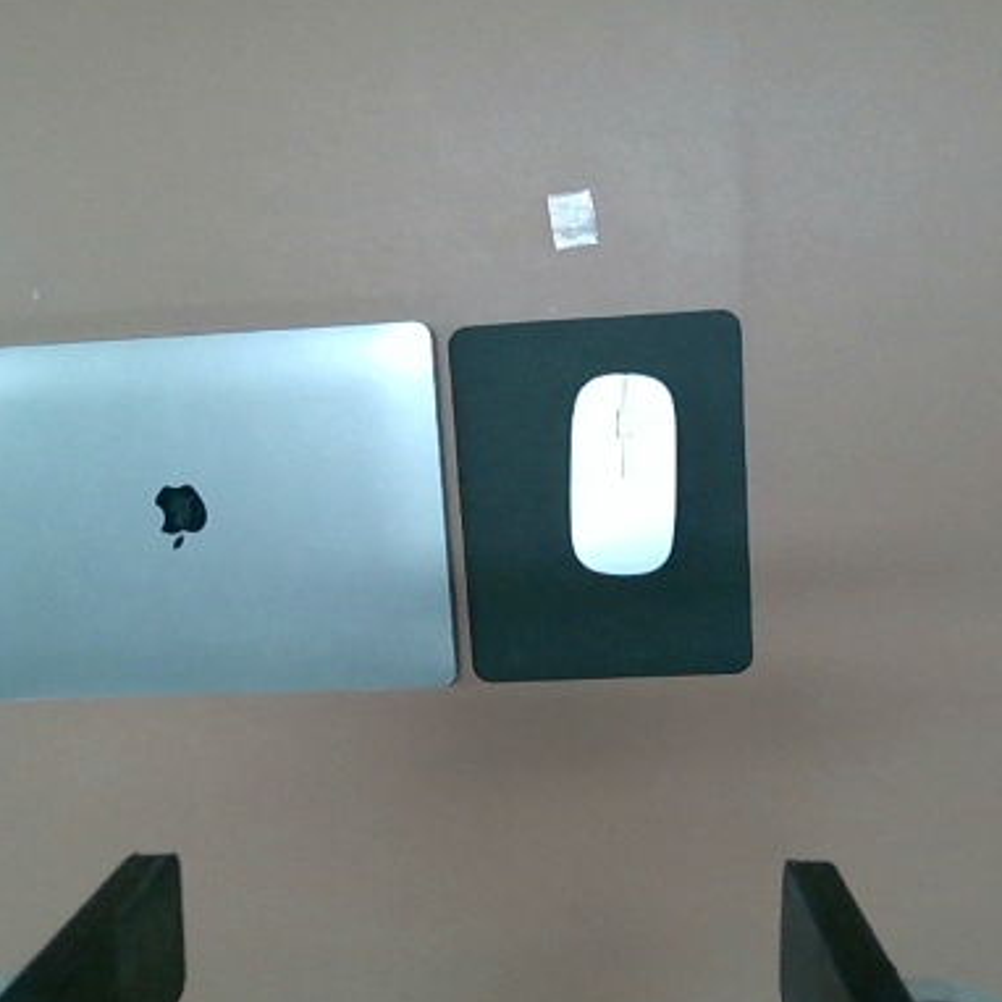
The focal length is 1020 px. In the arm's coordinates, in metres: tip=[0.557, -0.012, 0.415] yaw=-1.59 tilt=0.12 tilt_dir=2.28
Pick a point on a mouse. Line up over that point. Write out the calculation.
Mouse: at (620, 470)
Where the gripper would land: (596, 485)
Offset right in the picture: about 0.013 m
Offset up in the picture: about 0.007 m
Picture right, in the arm's axes = (cos(yaw), sin(yaw)) = (cos(-1.59), sin(-1.59)) = (-0.019, -1.000)
Picture up, in the arm's axes = (-sin(yaw), cos(yaw)) = (1.000, -0.019)
Move = offset right * picture right + offset up * picture up = 0.013 * (-0.019, -1.000) + 0.007 * (1.000, -0.019) = (0.007, -0.013) m
Goal = tip + move = (0.557, -0.012) + (0.007, -0.013) = (0.564, -0.025) m
Length of the move = sqrt(0.007^2 + (-0.013)^2) = 0.015 m
Lined up to begin with (within 0.02 m)? 0.015 < 0.02, so yes
